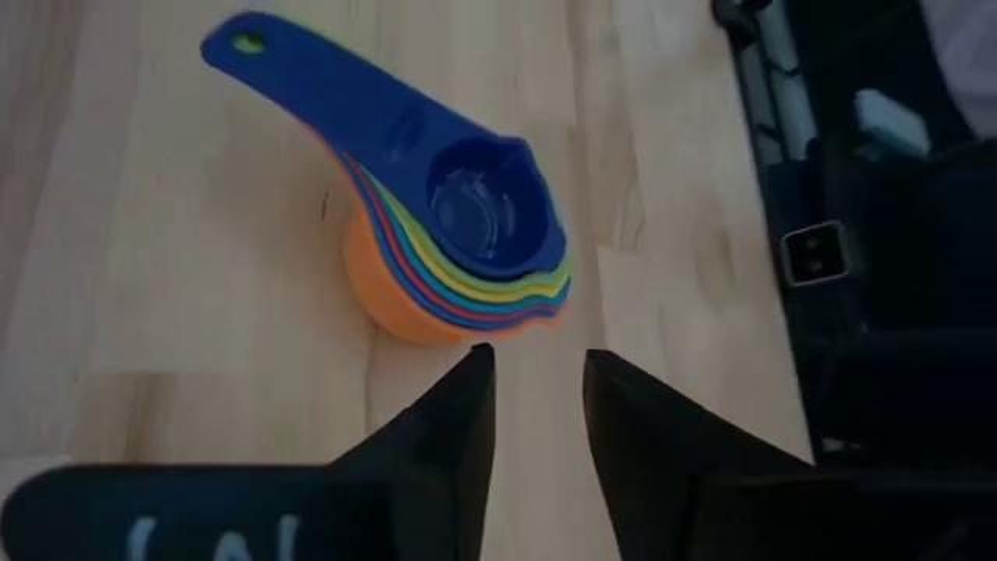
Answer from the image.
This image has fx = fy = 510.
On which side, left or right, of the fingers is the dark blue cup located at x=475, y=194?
Left.

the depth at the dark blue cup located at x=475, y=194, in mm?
Around 191mm.

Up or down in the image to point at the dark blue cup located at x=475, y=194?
Up.

